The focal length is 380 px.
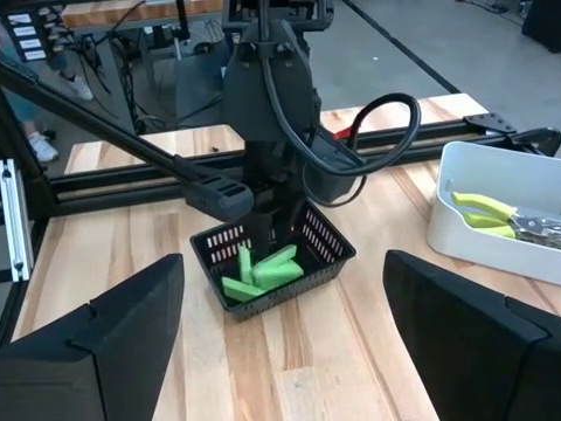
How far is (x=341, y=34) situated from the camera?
3256 millimetres

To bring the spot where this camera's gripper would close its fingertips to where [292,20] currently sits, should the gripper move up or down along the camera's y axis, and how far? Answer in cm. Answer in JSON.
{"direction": "up", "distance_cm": 15.7}

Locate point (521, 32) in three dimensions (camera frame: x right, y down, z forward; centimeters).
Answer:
(198.7, -147.0, 322.5)

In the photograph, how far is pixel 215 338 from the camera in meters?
0.400

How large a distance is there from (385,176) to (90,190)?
1.479 feet

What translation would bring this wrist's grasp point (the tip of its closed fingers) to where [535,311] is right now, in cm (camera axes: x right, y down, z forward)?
(4.3, 0.1, -3.8)

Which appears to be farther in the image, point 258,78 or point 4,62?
point 4,62

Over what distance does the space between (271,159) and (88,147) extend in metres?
0.467

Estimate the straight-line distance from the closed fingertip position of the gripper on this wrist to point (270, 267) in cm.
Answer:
33.3

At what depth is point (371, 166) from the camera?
0.326 meters

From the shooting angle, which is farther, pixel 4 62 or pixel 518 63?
pixel 518 63

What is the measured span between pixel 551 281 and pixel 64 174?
66.9 centimetres

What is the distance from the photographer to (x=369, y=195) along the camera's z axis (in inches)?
22.08

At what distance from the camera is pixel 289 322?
1.359 feet

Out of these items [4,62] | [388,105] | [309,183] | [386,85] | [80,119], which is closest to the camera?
[309,183]

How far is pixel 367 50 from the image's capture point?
298.9 centimetres

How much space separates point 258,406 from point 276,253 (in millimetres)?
173

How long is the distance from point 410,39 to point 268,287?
10.899 feet

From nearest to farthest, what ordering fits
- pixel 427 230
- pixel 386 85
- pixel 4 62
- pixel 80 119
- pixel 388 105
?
pixel 4 62 → pixel 80 119 → pixel 427 230 → pixel 388 105 → pixel 386 85

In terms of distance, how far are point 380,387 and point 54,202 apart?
481 millimetres

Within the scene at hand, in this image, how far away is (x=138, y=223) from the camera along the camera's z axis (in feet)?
1.717

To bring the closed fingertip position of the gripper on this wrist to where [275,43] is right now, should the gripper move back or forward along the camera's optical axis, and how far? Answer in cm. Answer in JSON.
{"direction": "forward", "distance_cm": 13.7}

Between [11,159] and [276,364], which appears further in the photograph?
[11,159]

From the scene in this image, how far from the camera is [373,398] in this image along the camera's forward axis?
35.9 centimetres

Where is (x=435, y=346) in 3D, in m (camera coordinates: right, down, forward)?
(0.034, 0.030, 0.086)

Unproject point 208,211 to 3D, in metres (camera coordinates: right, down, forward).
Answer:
(-0.060, 0.000, 0.314)

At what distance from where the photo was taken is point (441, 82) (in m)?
2.521
